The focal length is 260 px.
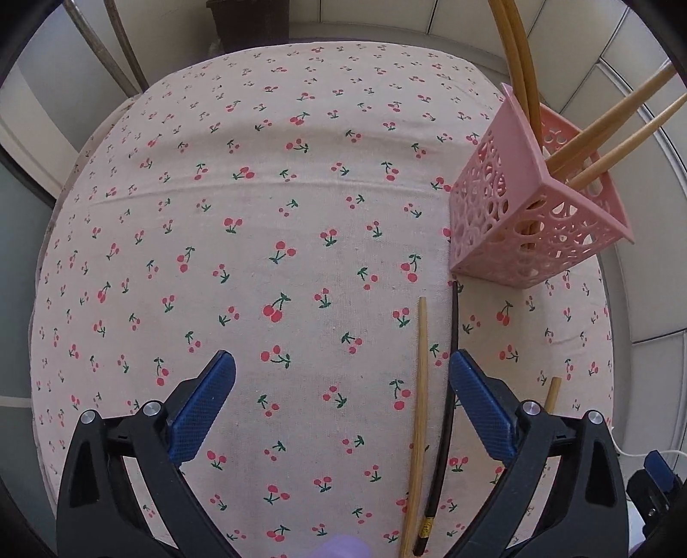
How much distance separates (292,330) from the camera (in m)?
0.150

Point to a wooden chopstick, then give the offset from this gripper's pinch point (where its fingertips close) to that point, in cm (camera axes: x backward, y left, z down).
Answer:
[417,412], offset (-0.6, -4.4, 4.2)

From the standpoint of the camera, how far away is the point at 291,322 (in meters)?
0.151

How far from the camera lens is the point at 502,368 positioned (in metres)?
0.148

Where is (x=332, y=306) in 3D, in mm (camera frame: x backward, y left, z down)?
(-155, 6, 15)

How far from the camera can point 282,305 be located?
0.153m

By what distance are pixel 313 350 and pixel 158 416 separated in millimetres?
97

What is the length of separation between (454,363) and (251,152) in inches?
7.90

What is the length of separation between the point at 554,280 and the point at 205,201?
28.3cm

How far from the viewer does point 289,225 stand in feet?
0.552

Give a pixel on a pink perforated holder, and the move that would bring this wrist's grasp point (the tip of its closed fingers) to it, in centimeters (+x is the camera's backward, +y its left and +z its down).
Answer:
(533, 214), offset (4.3, -8.0, -6.2)

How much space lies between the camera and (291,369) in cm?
14.3

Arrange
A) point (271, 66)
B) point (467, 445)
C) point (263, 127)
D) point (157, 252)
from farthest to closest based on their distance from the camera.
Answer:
point (271, 66) → point (263, 127) → point (157, 252) → point (467, 445)

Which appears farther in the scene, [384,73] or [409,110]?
[384,73]

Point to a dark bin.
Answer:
(249, 21)

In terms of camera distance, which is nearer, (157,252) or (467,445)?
(467,445)

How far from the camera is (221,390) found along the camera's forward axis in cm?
9.6

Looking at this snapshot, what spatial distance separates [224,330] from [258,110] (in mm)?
187

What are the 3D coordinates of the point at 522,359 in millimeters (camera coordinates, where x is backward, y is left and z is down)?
(-149, -127, 56)

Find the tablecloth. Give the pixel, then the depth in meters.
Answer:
[257,193], 0.175 meters

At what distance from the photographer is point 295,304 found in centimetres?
15.4
